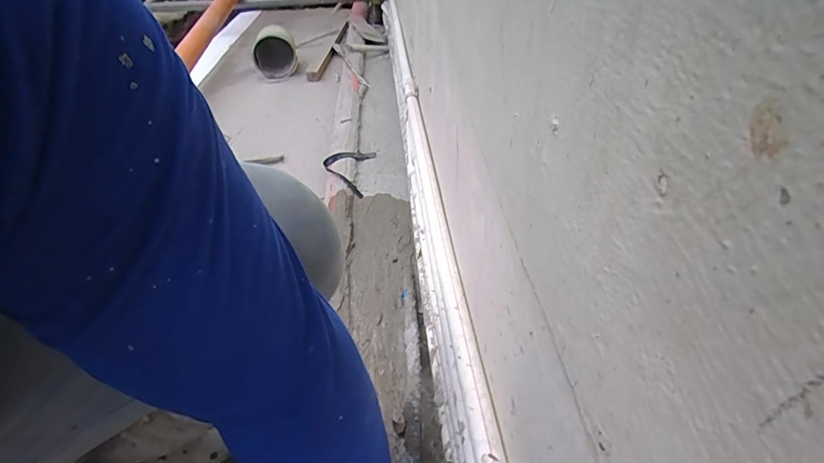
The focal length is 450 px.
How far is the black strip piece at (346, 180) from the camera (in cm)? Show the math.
Edge pixels: (325, 158), (375, 157)
Physical span ≈ 13.2 cm
Span in pixels = √((375 − 325)² + (158 − 157)²) = 50 px
Distance from the camera = focal length × physical span ÷ span in pixels = 450 × 13.2 ÷ 50 = 118.8 cm
